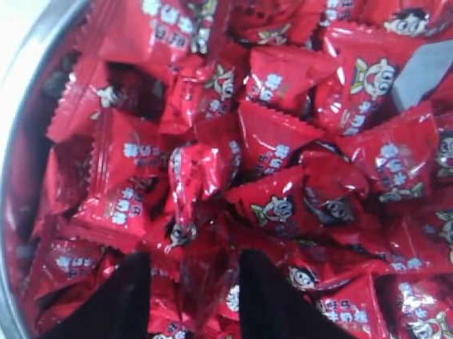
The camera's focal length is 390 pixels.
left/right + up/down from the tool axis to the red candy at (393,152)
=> For a straight-on approach to the red candy at (393,152), shift the end effector 6.7 centimetres to the right and 3.2 centimetres up.
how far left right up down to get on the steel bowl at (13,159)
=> Centering the claw on the steel bowl means moving it 5.8 centimetres to the left and 3.2 centimetres up.
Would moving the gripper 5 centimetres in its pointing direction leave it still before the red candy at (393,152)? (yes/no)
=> No.
